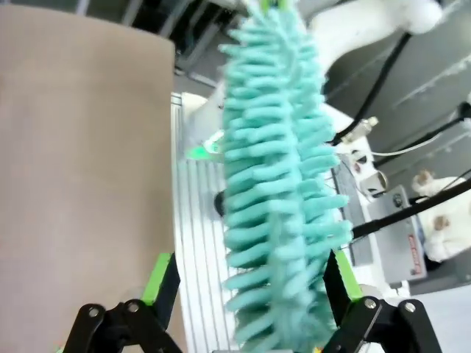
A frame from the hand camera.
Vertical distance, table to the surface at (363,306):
15.5 inches
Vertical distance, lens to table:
17.5 inches
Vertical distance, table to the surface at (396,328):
15.9 inches
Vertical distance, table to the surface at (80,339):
13.5 inches
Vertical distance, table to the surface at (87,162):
0.0 inches
